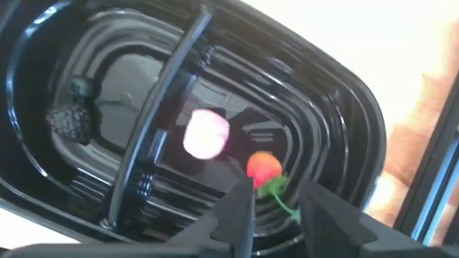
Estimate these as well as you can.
<question>Suppose two grippers wait at opposite side edges of the image. Which one, right or left, has the shorter reach to the dark berry seen at (71,118)?</question>
<answer>left</answer>
<question>If the gripper is at the image centre, which way, right or left, must it move in the image to reach the dark berry seen at (71,118)?</question>
<answer>left</answer>
